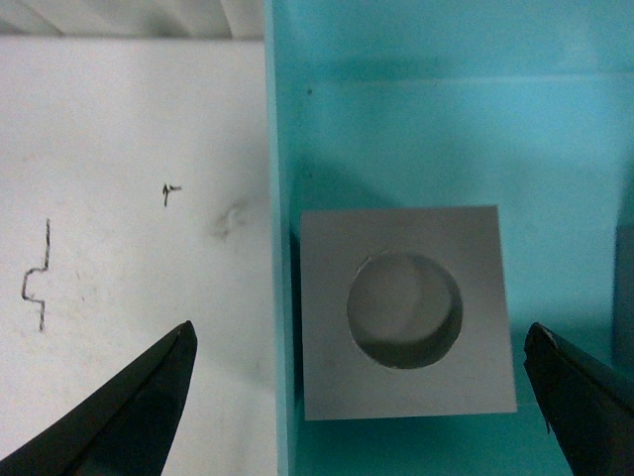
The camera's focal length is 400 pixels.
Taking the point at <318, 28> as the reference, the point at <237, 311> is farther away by 3.9cm.
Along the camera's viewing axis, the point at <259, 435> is 23.9cm out.
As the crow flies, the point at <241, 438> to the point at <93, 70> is 26.4cm.
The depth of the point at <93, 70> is 27.2cm.
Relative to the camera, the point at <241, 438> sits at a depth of 23.9cm.
